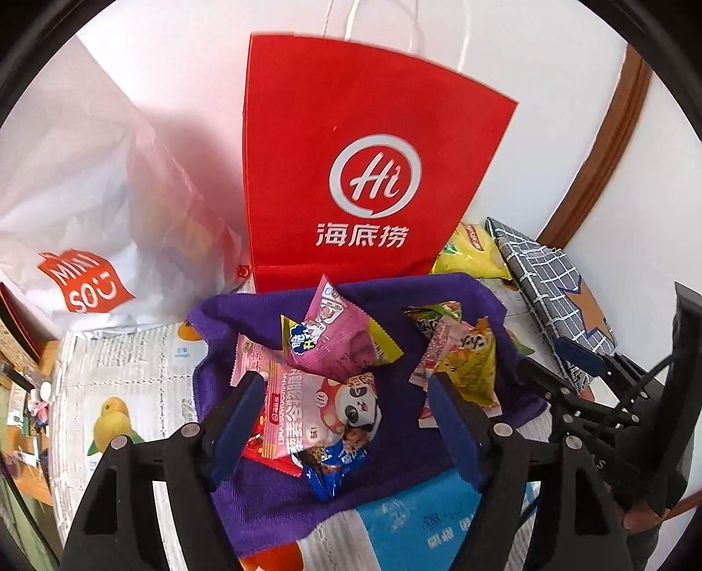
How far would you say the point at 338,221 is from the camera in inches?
9.77

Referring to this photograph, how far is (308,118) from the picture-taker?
16.1cm

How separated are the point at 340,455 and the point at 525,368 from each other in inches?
6.11

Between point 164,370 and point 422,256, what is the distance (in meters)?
0.315

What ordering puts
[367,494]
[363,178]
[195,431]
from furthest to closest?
1. [363,178]
2. [367,494]
3. [195,431]

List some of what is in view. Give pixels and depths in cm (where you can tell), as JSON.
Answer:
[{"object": "panda-printed packet", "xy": [333, 408], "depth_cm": 17.9}, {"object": "pink-and-yellow packet", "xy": [338, 343], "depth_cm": 21.6}, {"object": "blue wrapper", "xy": [333, 470], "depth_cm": 18.3}, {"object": "fruit-printed tablecloth", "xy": [118, 387]}, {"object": "white plastic bag", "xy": [83, 185]}]

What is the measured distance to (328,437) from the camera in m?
0.171

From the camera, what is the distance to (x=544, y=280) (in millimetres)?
430

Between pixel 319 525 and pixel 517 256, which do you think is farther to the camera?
pixel 517 256

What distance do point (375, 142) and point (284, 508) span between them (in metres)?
0.293

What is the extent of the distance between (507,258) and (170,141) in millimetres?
513

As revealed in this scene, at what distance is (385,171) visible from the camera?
21.3 cm

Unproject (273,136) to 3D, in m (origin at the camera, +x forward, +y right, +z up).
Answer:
(0.165, -0.054, 0.124)

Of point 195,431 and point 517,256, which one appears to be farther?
point 517,256

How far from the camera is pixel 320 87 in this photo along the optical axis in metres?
0.142

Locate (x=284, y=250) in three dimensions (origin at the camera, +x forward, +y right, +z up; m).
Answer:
(0.261, -0.062, 0.055)

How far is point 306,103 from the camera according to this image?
5.91 inches

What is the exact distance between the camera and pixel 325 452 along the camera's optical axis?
0.189 m
